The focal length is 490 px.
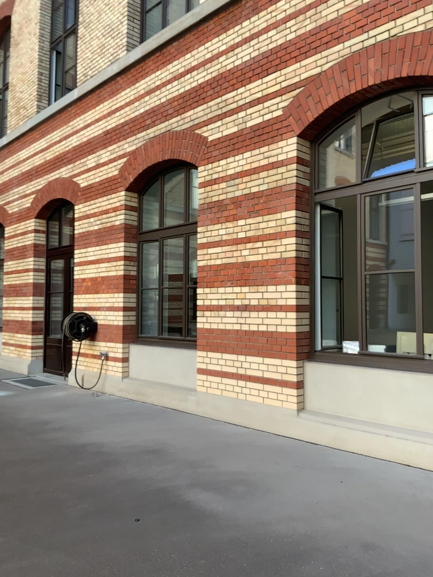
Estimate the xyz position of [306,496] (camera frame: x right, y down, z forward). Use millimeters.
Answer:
(634, 1486, 3447)

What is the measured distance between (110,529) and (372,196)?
3.66 metres

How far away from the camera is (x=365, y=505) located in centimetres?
328

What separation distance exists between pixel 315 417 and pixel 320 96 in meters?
3.22

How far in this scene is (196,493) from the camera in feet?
11.5

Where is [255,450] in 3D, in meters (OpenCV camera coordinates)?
(0.35, 1.52, 4.48)

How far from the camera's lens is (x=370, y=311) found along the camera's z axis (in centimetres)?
476

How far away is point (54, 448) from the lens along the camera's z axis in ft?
14.9

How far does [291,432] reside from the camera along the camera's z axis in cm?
486

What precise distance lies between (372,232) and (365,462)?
2125 mm

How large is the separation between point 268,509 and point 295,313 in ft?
7.06

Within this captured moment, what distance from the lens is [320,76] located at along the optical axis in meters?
4.98

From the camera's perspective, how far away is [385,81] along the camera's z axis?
172 inches

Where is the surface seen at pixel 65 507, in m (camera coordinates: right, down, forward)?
(-1.04, 1.51, 3.32)

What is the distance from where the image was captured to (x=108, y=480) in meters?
3.78

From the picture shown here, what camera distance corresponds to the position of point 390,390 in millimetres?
4379

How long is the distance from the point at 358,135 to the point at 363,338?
207 cm
